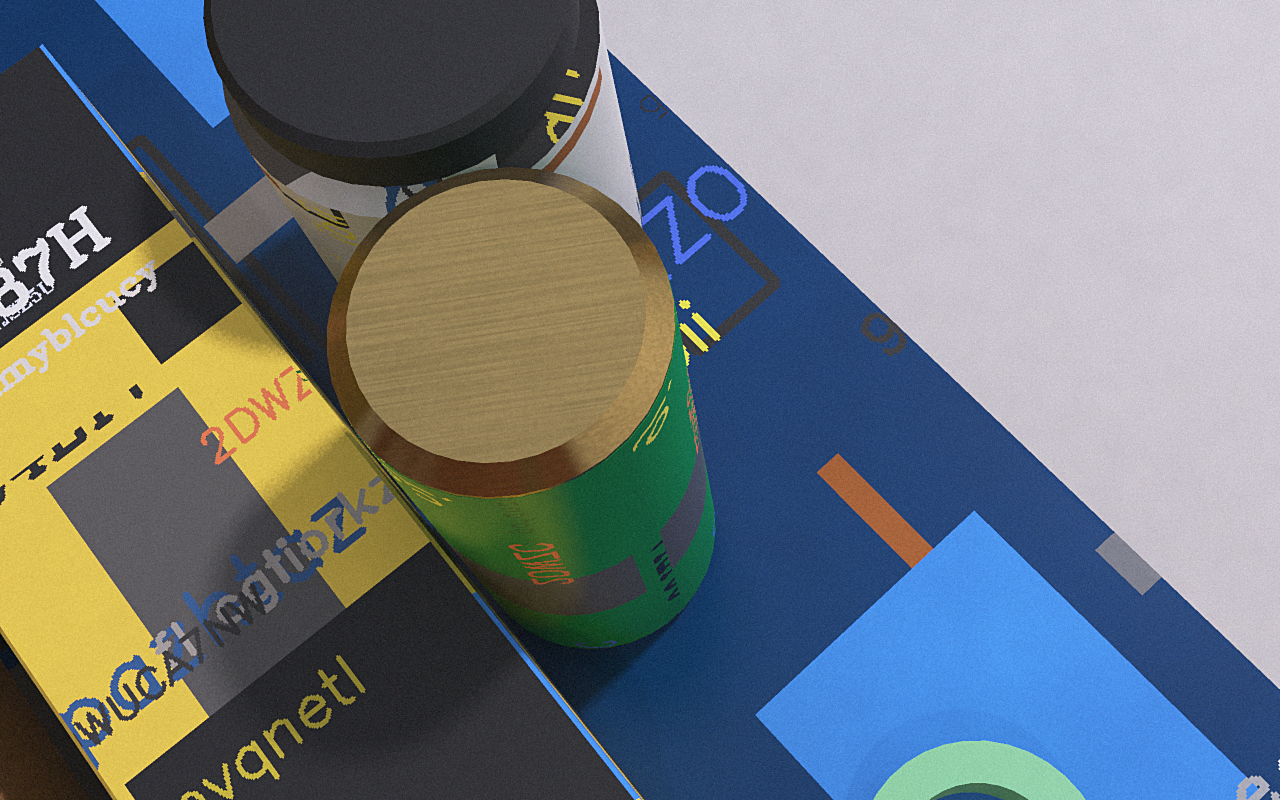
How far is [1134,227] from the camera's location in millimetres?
1271

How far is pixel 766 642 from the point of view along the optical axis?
369mm

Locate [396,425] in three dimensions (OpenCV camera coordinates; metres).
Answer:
(-0.036, 0.004, 0.249)

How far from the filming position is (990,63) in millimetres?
1324

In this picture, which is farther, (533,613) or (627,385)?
(533,613)

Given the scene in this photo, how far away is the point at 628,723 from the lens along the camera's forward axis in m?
0.366

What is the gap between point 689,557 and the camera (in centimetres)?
34.0

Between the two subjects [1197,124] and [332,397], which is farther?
[1197,124]

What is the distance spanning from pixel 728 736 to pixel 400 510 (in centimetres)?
9.9

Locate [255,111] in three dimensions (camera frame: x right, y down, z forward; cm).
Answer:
(-6.5, -4.9, 28.9)

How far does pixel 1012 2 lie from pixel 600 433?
46.26 inches

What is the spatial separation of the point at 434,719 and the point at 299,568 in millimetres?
37

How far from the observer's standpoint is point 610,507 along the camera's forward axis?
0.888ft

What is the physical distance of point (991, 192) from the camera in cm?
129.0

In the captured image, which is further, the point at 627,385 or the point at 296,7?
the point at 296,7

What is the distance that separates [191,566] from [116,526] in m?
0.017

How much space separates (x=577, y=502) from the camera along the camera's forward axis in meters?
0.260
